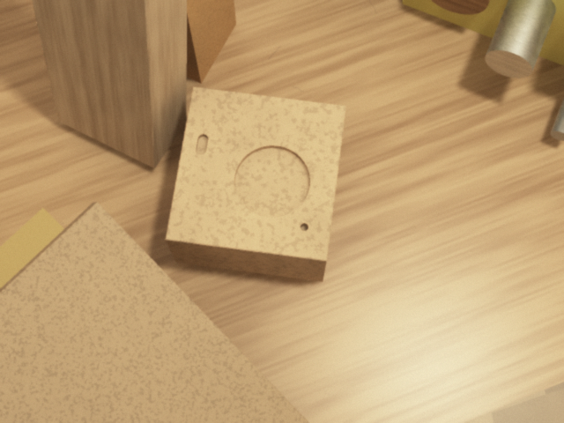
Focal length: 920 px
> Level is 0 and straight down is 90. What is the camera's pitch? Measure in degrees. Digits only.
73
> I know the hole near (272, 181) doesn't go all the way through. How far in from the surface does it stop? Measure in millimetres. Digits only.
4
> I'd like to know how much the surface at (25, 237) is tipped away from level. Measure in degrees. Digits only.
0
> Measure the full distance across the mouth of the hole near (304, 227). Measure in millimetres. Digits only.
5
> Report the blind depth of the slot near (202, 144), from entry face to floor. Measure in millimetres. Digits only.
4
